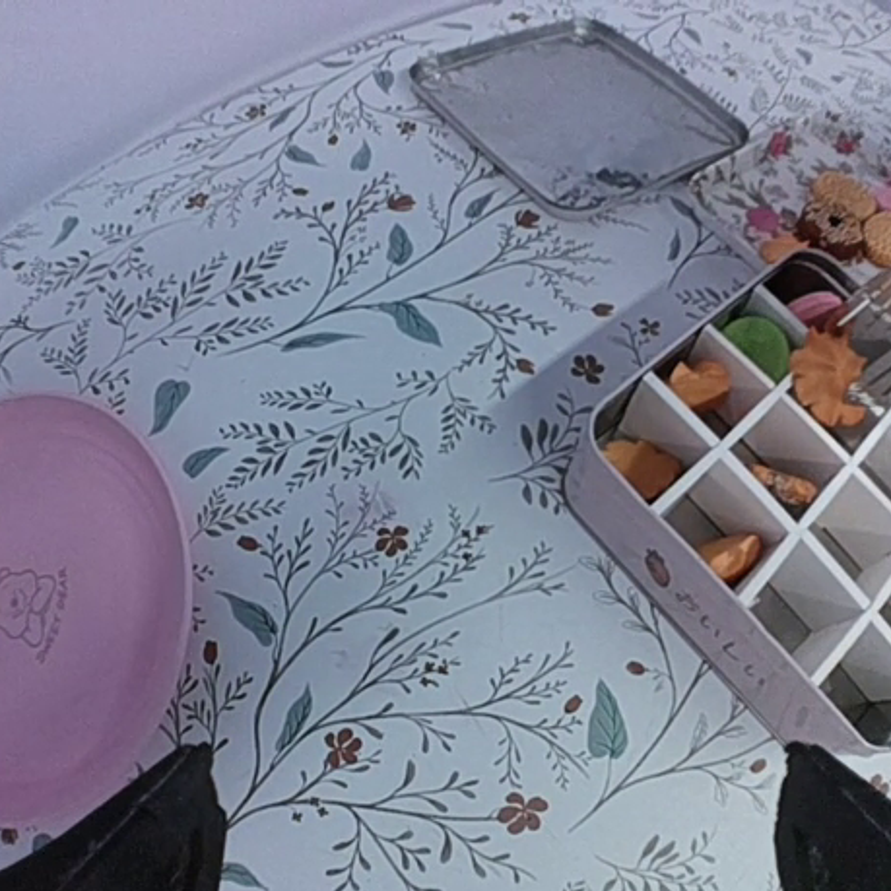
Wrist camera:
Which side of the orange cookie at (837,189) is the pink plate at (39,573) on in the image, left or right?
left

If a person carried the pink plate at (39,573) to the orange cookie, would they be moving it farther from the camera or closer to the camera?
farther

The pink plate at (39,573) remains still. In the picture, must the orange cookie travel down or up to get to it?
down

